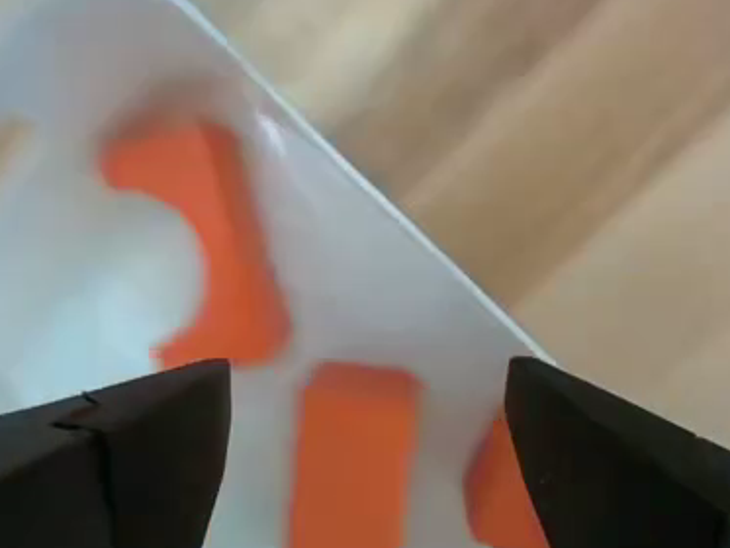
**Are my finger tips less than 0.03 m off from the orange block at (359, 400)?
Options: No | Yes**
No

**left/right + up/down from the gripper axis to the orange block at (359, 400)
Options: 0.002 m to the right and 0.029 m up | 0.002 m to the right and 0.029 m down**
0.002 m to the right and 0.029 m down

